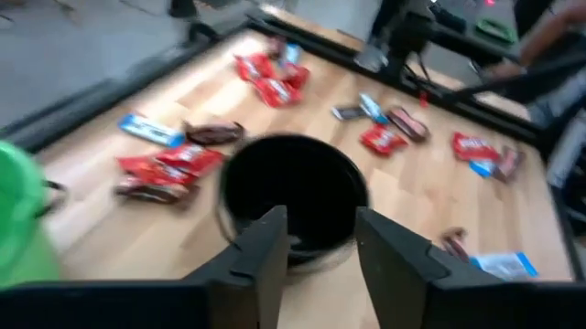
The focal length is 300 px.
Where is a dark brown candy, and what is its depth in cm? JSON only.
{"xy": [208, 135], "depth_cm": 44.1}
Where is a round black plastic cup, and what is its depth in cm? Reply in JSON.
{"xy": [287, 170], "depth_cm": 36.2}
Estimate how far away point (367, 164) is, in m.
0.49
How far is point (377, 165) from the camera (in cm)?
49.8
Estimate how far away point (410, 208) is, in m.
0.45
